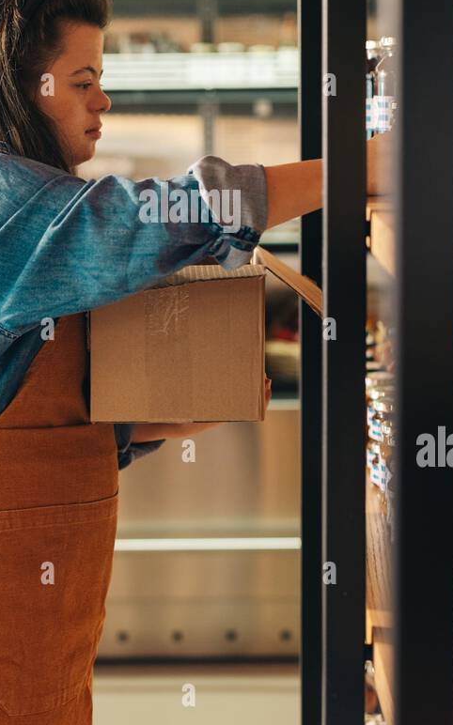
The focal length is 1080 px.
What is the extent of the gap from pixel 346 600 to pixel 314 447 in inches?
23.7

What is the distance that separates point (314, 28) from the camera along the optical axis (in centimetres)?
202

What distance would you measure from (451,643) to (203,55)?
2866mm

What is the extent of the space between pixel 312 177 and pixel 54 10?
0.52 m

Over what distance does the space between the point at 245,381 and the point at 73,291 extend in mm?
277

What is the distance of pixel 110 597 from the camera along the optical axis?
345cm

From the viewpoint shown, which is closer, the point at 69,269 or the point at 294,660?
the point at 69,269

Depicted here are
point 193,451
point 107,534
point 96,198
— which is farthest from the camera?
point 193,451

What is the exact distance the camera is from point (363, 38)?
1323 mm

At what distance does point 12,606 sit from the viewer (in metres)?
1.64

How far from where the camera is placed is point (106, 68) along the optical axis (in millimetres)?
3331

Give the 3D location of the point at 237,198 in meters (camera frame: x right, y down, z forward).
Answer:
(0.01, -0.22, 1.42)

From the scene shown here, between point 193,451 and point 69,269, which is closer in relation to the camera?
point 69,269

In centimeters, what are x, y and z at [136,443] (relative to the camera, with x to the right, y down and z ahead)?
(-17, 15, 202)

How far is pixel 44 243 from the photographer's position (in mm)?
1461

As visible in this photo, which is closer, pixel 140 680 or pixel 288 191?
pixel 288 191

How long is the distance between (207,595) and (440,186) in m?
2.91

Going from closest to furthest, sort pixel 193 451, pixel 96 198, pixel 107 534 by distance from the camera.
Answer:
pixel 96 198 < pixel 107 534 < pixel 193 451

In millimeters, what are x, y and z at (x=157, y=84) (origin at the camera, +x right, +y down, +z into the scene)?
(-219, -883, 3357)

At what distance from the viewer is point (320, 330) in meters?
2.01

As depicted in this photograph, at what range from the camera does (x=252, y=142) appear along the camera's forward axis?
3.56 m

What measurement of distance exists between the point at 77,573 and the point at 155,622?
184cm

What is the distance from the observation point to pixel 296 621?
3.43 meters
